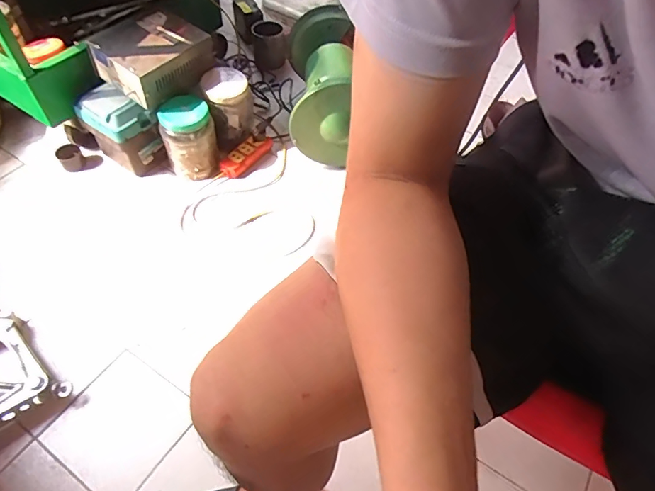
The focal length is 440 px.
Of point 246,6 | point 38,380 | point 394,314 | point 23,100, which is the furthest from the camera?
point 246,6

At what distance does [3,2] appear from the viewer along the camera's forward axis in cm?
87.0

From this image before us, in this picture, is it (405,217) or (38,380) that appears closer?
(405,217)

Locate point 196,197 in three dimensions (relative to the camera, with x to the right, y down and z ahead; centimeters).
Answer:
(-30.9, -11.3, 102.6)

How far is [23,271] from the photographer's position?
0.88 meters

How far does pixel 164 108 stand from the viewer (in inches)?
36.76

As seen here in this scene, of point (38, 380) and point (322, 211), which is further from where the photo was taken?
point (322, 211)

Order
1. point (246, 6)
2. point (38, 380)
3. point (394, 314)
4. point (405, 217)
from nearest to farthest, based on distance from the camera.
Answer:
point (394, 314)
point (405, 217)
point (38, 380)
point (246, 6)

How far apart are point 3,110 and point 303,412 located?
117.6 cm

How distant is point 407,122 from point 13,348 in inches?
31.49

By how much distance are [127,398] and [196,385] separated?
0.56m

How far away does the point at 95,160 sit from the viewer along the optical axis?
1068mm

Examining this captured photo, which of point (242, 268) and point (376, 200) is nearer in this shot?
point (376, 200)

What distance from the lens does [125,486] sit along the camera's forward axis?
67.6 cm

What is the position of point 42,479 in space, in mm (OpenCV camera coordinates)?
(-442, 362, 666)

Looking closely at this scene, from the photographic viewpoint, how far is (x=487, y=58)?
0.834ft

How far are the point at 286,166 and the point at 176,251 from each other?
0.35 m

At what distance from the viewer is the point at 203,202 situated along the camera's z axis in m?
1.01

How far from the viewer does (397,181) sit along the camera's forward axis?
289 mm

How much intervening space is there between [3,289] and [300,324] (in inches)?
31.53

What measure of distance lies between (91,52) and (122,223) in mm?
360

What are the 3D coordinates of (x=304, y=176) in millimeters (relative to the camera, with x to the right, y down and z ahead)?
(-57, -173, 1096)

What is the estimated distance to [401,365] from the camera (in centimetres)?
23.1
